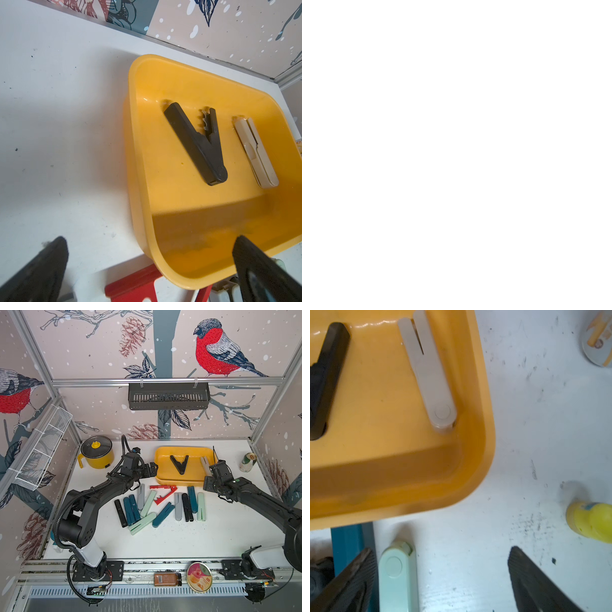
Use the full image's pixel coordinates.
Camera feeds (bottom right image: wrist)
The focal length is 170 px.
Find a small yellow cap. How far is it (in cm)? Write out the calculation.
Location: (596, 521)
Endpoints: (592, 538), (601, 503)
Apparent size = sqrt((601 - 592)^2 + (538 - 503)^2) = 36 px
Actual size: about 3.2 cm
Depth = focal length * actual size / apparent size = 170 * 3.2 / 36 = 15.1 cm
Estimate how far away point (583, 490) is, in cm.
18.9
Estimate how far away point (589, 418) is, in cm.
20.2
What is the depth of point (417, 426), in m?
0.205
